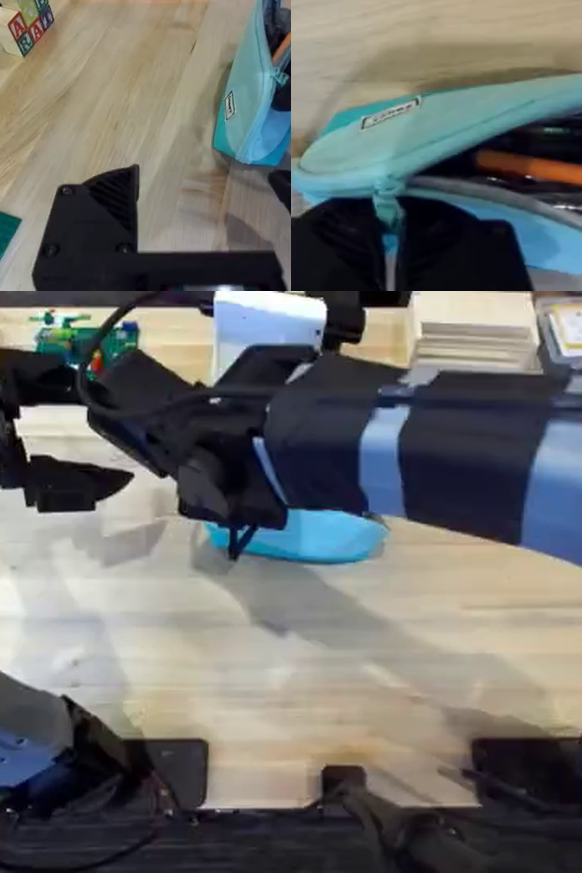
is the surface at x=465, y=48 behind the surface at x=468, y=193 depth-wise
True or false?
true
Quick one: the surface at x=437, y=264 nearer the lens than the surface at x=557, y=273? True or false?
true
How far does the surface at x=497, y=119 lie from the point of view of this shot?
Roughly 190 mm from the viewpoint.
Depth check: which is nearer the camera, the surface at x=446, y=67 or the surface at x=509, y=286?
The surface at x=509, y=286 is nearer the lens.
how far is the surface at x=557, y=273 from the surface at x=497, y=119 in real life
The distance is about 128 mm.
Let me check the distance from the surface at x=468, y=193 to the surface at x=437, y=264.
It comes to 56 mm.
